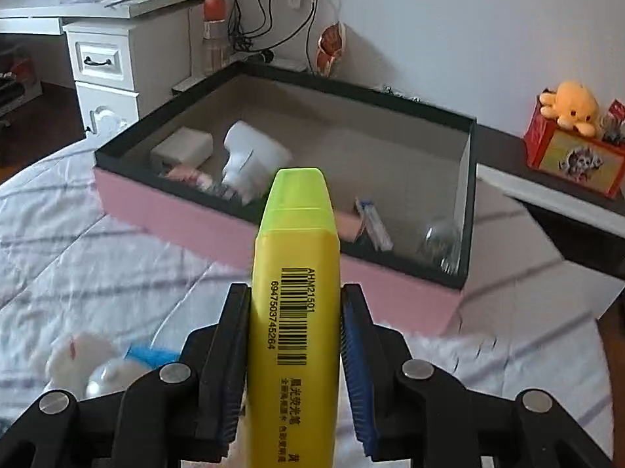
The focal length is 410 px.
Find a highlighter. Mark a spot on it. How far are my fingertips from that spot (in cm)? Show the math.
Where the fingertips would meet: pixel (295, 306), depth ≈ 12.9 cm
Highlighter: pixel (297, 324), depth ≈ 9.7 cm
Ahead = object depth - fingertip depth = 9.7 - 12.9 = -3.2 cm
Right of the fingertips ≈ 0.0 cm
Down from the fingertips ≈ -0.4 cm
Total distance = √(ahead² + right² + down²) = √((-3.2)² + 0.0² + (-0.4)²) = 3.2 cm
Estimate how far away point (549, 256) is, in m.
0.299
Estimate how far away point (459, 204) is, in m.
0.320
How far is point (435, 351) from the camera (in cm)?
23.0
